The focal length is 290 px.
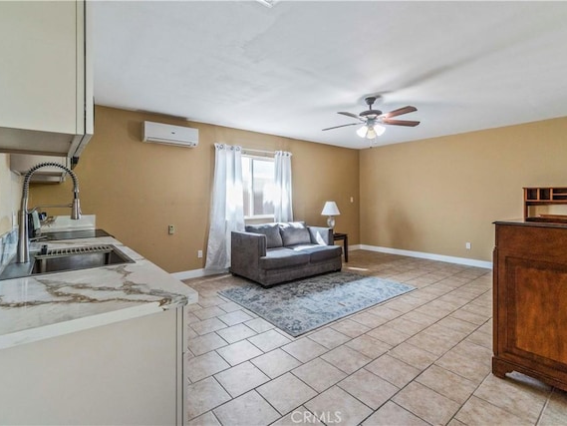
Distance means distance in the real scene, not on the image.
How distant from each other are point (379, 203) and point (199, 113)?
445 centimetres

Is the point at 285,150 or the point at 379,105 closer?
the point at 379,105

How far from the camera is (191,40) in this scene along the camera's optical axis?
2202 millimetres

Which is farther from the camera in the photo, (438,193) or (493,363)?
(438,193)

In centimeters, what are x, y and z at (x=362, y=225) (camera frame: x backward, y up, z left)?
(-701, -32, -193)

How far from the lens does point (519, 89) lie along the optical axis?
3201mm

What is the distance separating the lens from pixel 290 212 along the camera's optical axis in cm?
552

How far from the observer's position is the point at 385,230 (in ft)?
21.4

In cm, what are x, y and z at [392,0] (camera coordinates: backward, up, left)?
(-178, 132, -68)

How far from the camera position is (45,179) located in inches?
108

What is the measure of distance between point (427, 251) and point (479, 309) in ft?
9.02

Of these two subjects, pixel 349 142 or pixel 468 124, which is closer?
pixel 468 124

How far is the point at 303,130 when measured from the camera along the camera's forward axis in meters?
5.03

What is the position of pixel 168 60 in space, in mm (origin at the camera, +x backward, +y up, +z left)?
(-2499, 1336, 1006)

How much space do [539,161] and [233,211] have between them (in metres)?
4.86

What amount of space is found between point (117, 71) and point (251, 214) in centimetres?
303

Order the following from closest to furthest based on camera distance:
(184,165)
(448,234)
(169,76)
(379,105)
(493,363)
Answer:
(493,363) → (169,76) → (379,105) → (184,165) → (448,234)

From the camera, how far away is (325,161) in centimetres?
628

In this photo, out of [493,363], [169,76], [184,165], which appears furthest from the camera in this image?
[184,165]

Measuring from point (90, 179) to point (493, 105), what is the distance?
5.27 m

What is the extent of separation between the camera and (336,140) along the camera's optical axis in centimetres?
584

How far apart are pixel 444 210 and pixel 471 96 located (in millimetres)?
2665

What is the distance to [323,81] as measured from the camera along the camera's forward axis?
2.97 m
